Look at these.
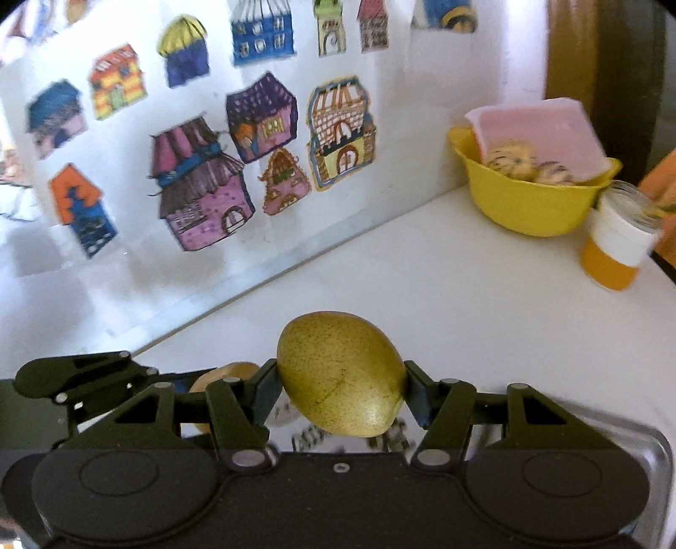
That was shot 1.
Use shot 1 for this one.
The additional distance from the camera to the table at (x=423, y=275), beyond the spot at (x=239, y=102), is 0.121 m.
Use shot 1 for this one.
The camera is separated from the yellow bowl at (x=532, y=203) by 0.275 m.
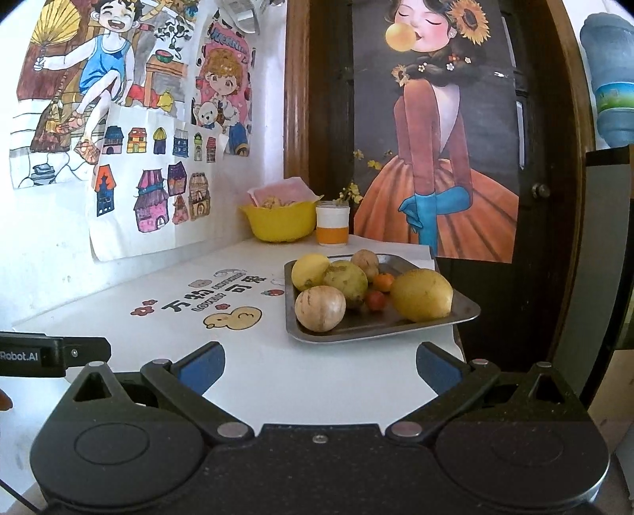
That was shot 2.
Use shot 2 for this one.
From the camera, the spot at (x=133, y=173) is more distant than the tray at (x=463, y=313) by 0.129 m.
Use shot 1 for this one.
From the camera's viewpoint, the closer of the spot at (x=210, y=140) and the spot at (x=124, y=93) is the spot at (x=124, y=93).
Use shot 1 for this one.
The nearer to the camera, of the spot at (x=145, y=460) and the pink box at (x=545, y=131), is the spot at (x=145, y=460).
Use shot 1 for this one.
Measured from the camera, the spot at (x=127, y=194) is 0.194 m away.
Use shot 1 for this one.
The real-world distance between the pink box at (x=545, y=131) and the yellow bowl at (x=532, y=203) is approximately 0.100 m.
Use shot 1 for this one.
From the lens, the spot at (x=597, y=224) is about 0.251 m away.
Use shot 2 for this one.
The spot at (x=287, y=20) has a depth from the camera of 0.702 m.
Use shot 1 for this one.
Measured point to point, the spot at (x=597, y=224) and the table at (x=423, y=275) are 0.211 m apart.
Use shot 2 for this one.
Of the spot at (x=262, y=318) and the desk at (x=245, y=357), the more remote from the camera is the spot at (x=262, y=318).
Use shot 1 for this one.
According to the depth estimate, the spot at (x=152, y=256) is 0.235 m from the camera.
